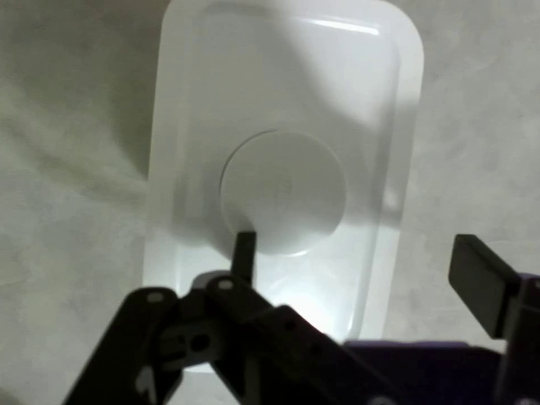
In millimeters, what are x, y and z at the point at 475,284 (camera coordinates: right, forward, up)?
(72, 143, -29)

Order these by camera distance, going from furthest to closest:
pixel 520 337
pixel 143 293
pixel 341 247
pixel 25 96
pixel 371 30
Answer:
pixel 25 96
pixel 341 247
pixel 371 30
pixel 143 293
pixel 520 337

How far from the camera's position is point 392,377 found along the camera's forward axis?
8.5 cm

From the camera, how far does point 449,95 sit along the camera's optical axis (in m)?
0.339

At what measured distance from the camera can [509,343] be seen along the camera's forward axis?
0.086 m

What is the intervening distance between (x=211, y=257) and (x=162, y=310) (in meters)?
0.071

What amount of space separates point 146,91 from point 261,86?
17.3 cm

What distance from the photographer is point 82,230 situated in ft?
1.061

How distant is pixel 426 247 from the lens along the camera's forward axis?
35.8 centimetres

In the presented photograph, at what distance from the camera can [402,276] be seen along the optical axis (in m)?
0.359

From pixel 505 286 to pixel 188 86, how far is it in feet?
0.435

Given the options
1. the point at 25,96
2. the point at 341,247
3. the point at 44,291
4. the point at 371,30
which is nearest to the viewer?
the point at 371,30

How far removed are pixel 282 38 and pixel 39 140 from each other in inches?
8.98

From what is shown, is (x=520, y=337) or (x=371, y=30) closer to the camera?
(x=520, y=337)

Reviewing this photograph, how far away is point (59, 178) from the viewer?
0.316 m

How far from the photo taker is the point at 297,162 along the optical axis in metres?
0.176

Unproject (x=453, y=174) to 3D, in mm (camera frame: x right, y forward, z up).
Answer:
(157, 350, 24)

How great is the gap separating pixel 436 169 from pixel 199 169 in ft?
0.802

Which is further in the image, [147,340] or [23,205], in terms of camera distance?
[23,205]

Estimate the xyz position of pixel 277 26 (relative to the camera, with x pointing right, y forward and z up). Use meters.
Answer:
(0.003, 0.163, 0.069)

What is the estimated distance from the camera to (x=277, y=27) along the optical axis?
0.536ft

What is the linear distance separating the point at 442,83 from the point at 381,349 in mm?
299
